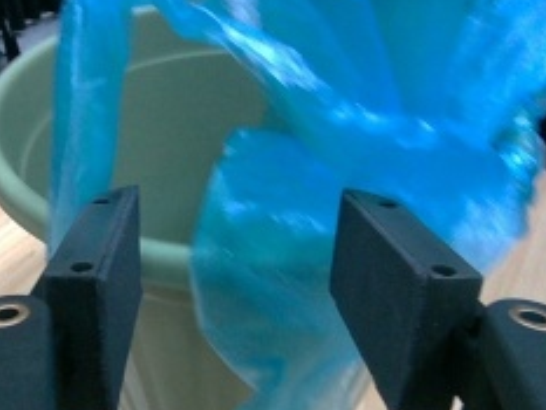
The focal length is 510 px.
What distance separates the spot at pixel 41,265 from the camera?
39 cm
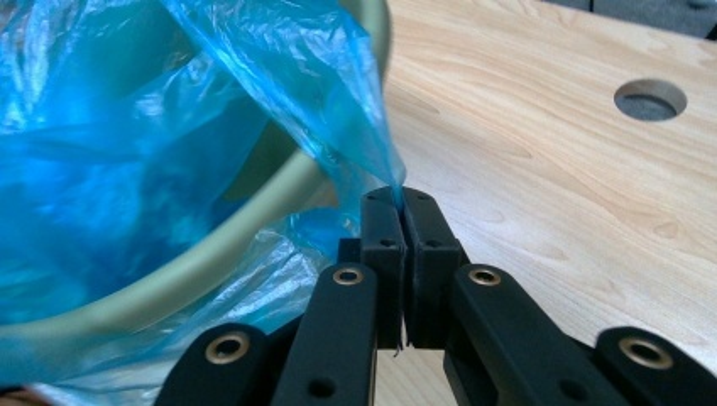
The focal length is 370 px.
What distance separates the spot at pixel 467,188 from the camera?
31 cm
